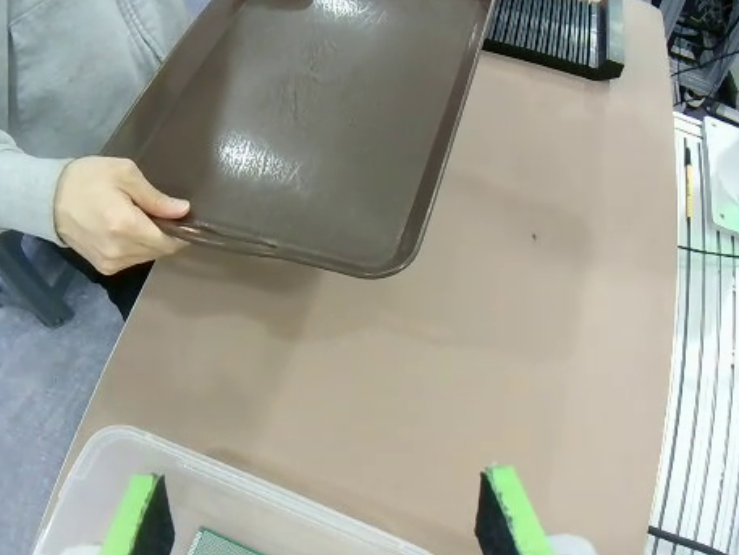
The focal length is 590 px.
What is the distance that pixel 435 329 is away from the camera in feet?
1.983

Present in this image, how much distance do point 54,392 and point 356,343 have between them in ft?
3.833

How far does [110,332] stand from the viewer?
1.478 meters

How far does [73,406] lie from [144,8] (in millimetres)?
1138

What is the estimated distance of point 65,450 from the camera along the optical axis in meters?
1.312

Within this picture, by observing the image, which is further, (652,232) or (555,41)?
(555,41)

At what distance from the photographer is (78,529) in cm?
44.5

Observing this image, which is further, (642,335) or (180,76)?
(642,335)

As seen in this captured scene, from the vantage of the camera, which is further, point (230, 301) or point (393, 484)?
point (230, 301)

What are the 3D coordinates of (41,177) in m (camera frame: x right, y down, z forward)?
(-0.255, -0.082, 0.403)

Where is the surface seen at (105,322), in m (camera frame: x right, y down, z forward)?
(-0.723, 0.121, 1.491)

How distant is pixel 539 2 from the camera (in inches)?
32.73

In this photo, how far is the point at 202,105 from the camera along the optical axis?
1.740 ft

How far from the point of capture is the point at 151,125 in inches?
20.30

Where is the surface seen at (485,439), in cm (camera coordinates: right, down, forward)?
(11.6, 15.8, 55.3)

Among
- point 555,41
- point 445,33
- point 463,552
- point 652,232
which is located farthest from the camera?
point 555,41

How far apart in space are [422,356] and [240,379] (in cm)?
18.8

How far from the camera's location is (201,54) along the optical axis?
0.556 m

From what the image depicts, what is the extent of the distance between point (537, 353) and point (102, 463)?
441 mm

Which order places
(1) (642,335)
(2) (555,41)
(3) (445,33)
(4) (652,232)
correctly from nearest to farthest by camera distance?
(3) (445,33) → (1) (642,335) → (4) (652,232) → (2) (555,41)

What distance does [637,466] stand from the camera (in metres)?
0.540

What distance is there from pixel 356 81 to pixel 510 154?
0.267 m

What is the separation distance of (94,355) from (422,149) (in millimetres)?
1279
